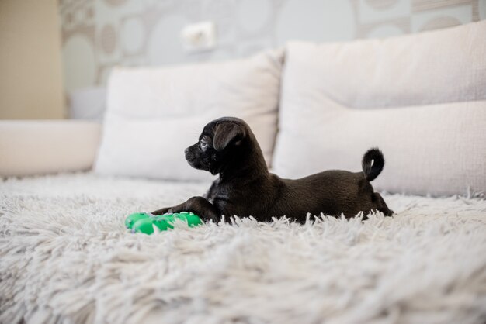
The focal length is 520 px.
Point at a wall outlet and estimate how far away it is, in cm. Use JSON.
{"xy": [199, 36], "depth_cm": 202.7}
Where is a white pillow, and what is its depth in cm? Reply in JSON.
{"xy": [183, 112], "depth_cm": 166.2}
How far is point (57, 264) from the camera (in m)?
0.841
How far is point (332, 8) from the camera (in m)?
1.732
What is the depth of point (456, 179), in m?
1.219
